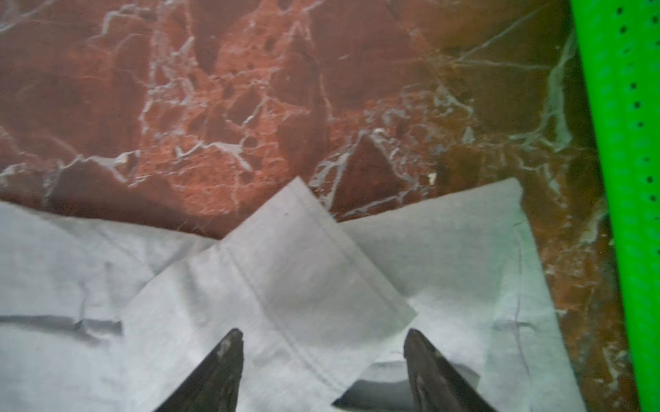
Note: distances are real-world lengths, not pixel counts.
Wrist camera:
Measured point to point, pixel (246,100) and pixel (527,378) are 223 millimetres apart.
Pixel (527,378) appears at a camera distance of 129 millimetres.
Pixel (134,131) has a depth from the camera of 154 millimetres.
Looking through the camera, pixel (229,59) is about 146 millimetres away.
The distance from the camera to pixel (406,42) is 134 millimetres.
